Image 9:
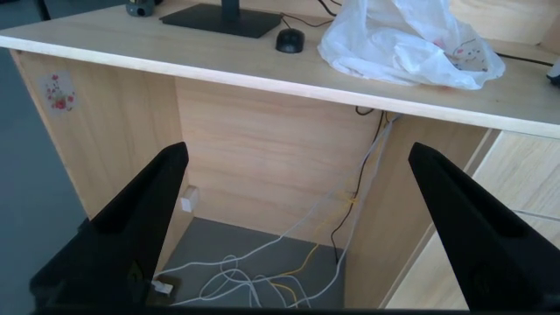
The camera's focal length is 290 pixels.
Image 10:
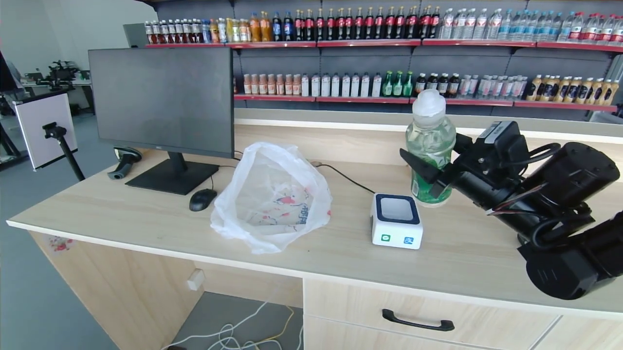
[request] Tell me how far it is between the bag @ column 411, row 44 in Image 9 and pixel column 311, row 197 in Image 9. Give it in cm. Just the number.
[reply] 81.9
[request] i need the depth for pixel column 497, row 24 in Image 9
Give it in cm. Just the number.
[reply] 71.1
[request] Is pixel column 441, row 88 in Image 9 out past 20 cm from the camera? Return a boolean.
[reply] true
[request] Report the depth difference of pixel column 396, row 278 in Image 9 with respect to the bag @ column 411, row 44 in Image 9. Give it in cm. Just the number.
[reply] 26.5
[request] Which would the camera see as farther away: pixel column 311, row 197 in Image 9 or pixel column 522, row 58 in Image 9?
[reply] pixel column 311, row 197 in Image 9
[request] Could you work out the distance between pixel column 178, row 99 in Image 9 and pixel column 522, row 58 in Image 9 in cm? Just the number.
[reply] 94.6
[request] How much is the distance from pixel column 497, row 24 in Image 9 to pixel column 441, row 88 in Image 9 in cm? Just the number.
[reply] 49.0
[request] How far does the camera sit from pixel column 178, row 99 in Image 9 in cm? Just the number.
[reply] 101.4
